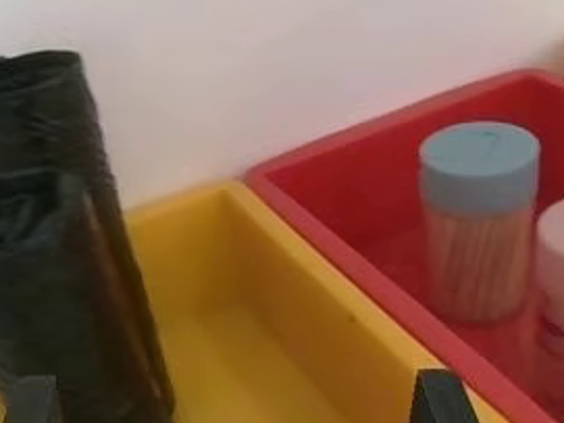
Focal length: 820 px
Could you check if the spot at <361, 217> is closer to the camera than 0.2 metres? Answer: No
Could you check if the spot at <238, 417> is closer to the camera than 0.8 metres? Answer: Yes
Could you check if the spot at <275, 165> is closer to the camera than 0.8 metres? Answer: Yes
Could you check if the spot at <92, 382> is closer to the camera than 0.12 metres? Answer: No
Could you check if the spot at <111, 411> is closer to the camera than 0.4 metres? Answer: Yes
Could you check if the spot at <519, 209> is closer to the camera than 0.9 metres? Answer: Yes
